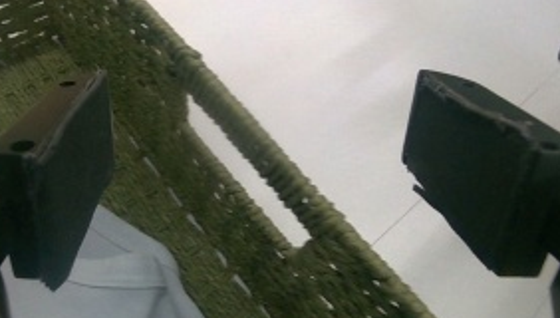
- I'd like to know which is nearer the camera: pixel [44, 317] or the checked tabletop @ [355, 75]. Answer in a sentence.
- I don't see any checked tabletop in this image.
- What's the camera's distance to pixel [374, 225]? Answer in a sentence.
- The camera is 28.7 cm from pixel [374, 225].
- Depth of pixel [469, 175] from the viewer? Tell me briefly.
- Approximately 9.4 cm.
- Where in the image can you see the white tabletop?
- [368, 10]
